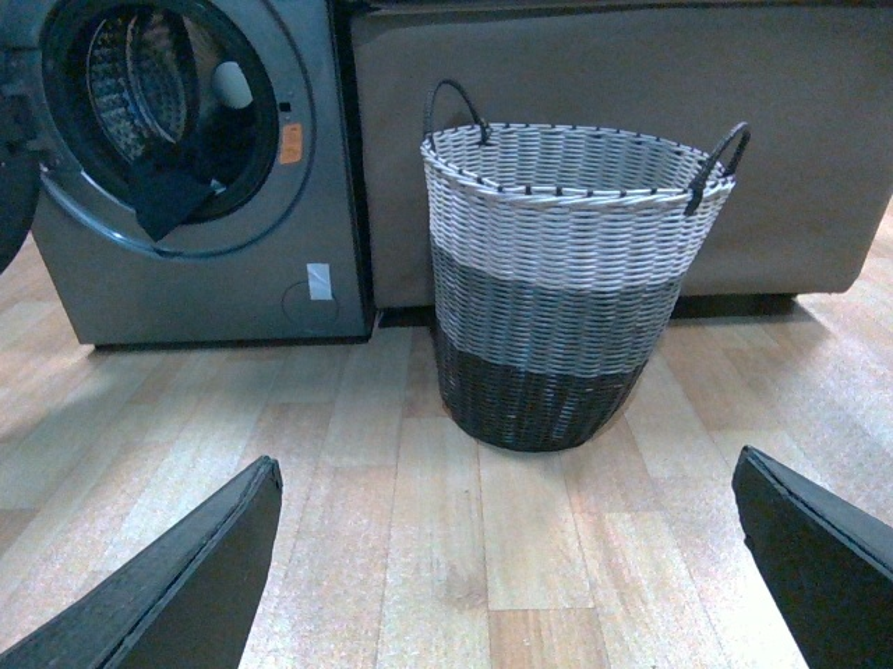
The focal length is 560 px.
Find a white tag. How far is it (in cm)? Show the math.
Location: (317, 271)
Endpoints: (317, 264), (321, 300)
Span in pixels = sqrt((321 - 317)^2 + (300 - 264)^2) = 36 px
True span: about 6.9 cm
Distance = focal length * true span / span in pixels = 560 * 6.9 / 36 = 107.3 cm
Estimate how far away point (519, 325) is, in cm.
73.0
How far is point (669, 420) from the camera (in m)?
0.91
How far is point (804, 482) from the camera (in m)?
0.09
